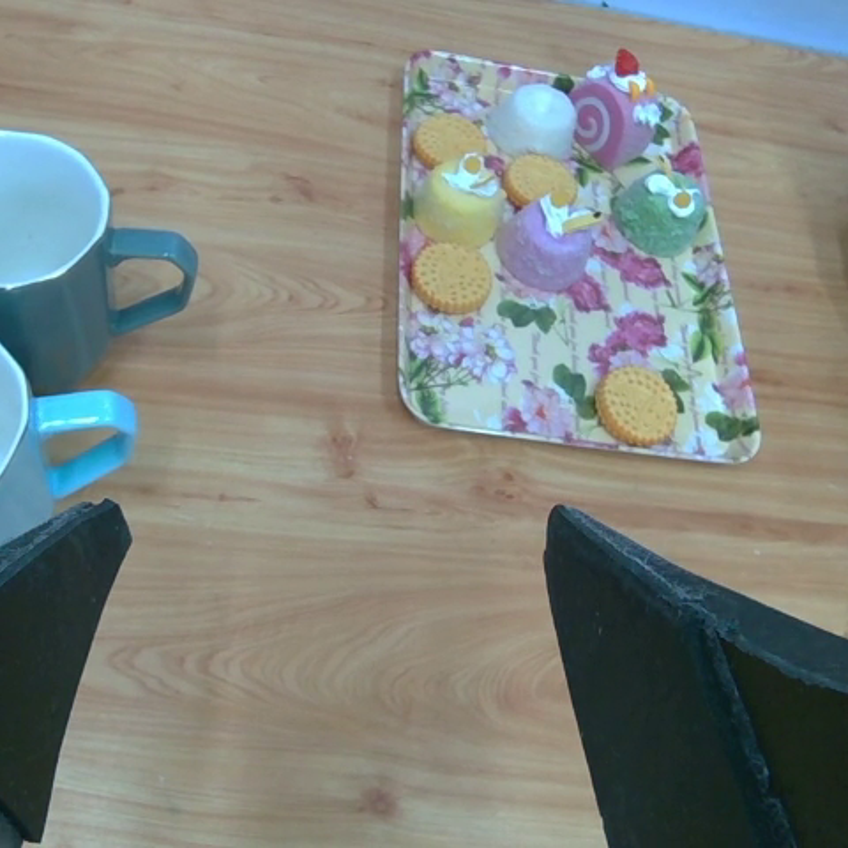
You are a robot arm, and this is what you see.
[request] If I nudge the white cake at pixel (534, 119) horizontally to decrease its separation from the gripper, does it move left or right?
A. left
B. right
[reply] A. left
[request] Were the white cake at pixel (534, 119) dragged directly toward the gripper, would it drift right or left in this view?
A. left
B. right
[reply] A. left
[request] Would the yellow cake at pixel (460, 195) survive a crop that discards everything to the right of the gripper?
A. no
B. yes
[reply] A. no
